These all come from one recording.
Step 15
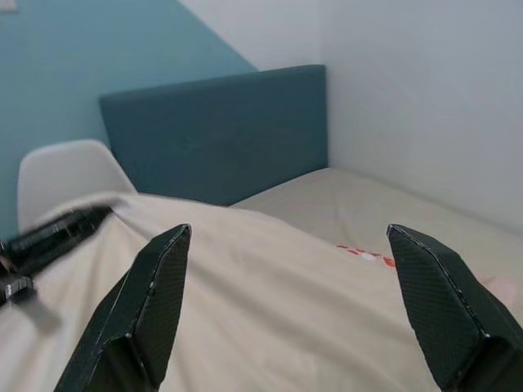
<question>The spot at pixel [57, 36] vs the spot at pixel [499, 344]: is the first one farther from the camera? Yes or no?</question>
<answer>Yes</answer>
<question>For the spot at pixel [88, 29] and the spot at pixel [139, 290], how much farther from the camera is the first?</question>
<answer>About 32.6 inches</answer>
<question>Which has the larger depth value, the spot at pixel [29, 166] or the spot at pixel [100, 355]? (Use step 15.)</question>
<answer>The spot at pixel [29, 166]</answer>
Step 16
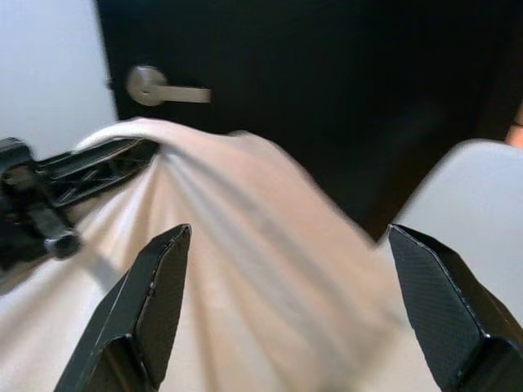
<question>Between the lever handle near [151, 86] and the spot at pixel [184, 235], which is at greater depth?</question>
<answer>The lever handle near [151, 86]</answer>
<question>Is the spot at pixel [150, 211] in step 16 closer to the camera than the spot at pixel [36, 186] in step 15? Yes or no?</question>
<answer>Yes</answer>
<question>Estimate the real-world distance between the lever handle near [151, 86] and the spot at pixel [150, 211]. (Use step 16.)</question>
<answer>About 18.4 inches</answer>
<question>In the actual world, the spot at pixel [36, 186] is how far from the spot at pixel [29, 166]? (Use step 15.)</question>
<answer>About 2.3 inches</answer>
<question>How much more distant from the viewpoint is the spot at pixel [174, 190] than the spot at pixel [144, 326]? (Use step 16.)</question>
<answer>About 4.9 inches</answer>
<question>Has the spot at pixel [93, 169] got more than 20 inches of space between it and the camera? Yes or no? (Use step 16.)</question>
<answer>No</answer>
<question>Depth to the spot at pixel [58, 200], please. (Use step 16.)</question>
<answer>About 6.8 inches</answer>
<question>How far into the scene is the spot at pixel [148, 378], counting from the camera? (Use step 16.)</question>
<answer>About 2.9 inches</answer>
